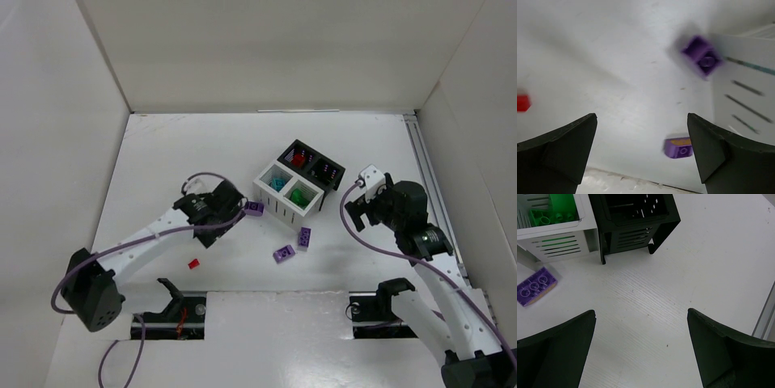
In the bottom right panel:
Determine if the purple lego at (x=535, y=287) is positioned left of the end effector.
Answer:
yes
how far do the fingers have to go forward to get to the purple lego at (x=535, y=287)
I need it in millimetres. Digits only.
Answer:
92
